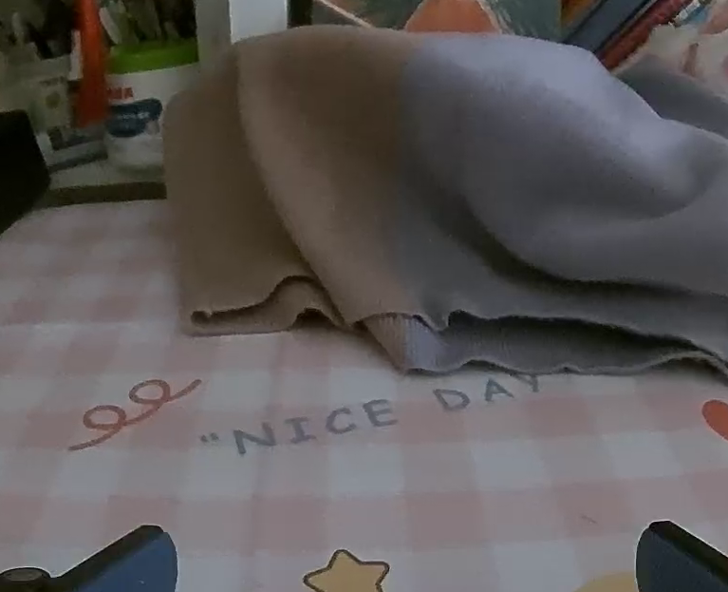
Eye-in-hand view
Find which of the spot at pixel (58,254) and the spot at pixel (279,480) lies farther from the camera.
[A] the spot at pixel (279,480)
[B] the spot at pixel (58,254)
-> [B]
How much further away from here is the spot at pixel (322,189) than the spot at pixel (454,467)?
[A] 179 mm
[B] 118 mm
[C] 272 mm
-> [B]
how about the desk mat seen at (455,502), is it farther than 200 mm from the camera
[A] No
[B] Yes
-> [B]
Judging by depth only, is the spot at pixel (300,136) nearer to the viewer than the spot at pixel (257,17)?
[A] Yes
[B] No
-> [A]
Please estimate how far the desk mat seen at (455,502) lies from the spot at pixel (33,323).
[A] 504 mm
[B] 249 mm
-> [B]
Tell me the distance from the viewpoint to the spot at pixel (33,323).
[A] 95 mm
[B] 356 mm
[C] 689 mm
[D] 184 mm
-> [B]
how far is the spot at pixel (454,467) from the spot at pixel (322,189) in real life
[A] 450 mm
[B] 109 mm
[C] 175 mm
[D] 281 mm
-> [C]
